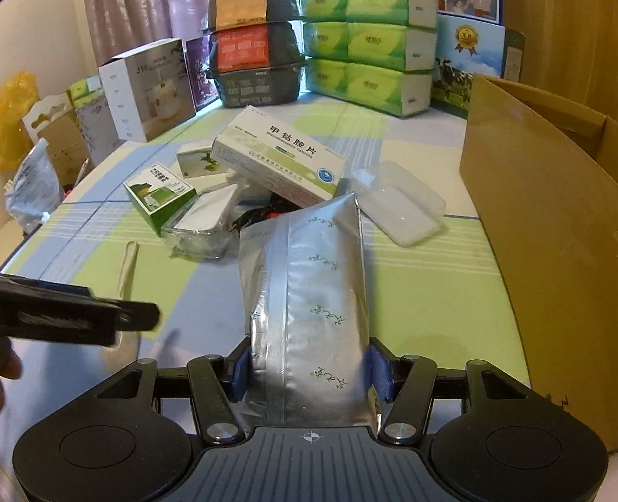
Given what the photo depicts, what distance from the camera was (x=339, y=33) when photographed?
0.46m

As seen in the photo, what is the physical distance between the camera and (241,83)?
52.5 cm

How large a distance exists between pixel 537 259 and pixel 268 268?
16.8 cm

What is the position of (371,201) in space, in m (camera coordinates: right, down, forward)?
(0.063, -0.050, 0.300)

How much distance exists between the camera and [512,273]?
0.19 metres

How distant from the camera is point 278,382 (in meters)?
0.11

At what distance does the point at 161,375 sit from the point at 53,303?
8.0 centimetres

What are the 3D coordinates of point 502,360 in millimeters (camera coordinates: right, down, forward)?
(129, 71, 164)

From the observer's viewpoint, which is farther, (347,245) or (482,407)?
(347,245)

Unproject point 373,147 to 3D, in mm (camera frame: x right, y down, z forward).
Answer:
(87, -141, 390)

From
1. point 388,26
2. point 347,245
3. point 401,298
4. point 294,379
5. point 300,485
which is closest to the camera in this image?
point 300,485

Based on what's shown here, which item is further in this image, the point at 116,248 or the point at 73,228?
the point at 73,228

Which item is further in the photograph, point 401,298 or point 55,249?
point 55,249

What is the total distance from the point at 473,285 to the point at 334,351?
6.13 inches

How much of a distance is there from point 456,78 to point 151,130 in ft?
1.88

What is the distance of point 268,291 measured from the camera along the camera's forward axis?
13.3 cm

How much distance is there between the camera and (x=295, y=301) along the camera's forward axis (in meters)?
0.13

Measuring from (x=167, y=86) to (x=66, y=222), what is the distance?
1.044 ft

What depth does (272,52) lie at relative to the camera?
48.0 centimetres

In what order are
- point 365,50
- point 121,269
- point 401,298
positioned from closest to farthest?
1. point 401,298
2. point 121,269
3. point 365,50

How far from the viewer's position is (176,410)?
0.14 metres

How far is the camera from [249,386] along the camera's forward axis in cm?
10.9

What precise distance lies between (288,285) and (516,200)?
0.595 feet
